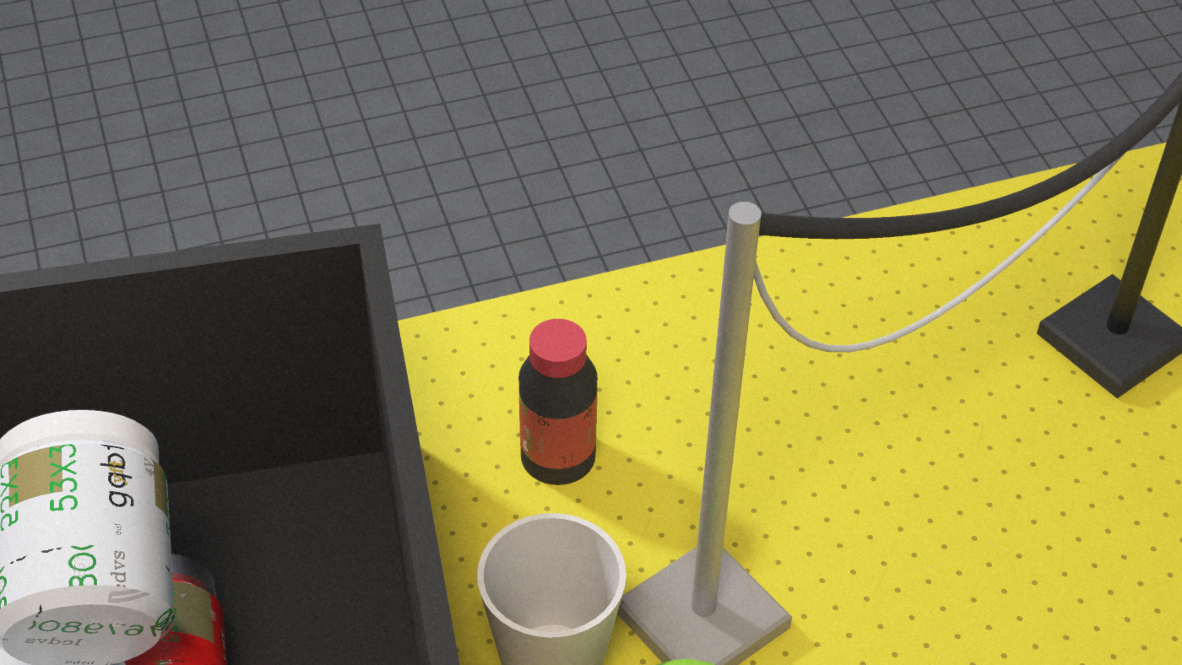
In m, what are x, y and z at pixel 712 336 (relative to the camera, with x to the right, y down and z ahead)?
(0.072, 0.002, 1.109)

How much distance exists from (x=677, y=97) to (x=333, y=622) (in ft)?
5.185

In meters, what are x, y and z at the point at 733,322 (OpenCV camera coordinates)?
(0.060, -0.004, 0.791)

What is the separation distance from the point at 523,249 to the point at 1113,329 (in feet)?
4.096

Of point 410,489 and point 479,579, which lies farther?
point 479,579

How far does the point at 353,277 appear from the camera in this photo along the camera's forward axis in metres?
0.937

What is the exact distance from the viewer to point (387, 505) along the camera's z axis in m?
1.021

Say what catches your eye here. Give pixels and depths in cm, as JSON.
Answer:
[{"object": "bottle", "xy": [558, 404], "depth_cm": 98.4}]

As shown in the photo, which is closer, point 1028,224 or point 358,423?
point 358,423

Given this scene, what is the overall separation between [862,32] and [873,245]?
1.453 m

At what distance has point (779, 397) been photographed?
107.9 cm

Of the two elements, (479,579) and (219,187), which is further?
(219,187)

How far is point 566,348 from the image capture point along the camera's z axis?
3.189 ft

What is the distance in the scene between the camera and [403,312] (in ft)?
7.235

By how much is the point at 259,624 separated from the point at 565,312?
10.69 inches

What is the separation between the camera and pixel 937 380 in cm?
108.9

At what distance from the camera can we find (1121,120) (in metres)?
2.444

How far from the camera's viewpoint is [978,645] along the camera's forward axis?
0.971 metres
